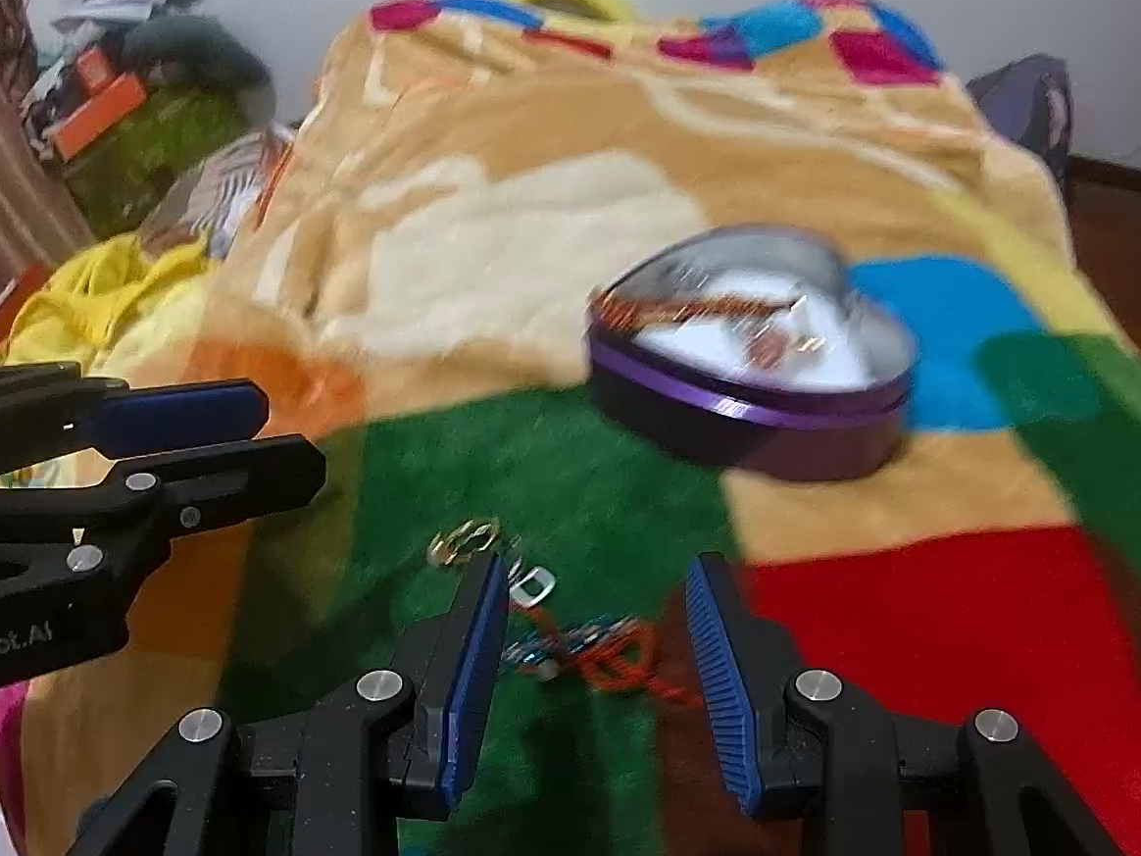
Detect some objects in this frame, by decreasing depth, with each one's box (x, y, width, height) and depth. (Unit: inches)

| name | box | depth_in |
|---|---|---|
| orange bracelet | [589, 291, 210, 41] | 7.2 |
| purple heart-shaped tin | [587, 225, 330, 256] | 6.4 |
| orange bracelet | [519, 607, 184, 101] | 5.6 |

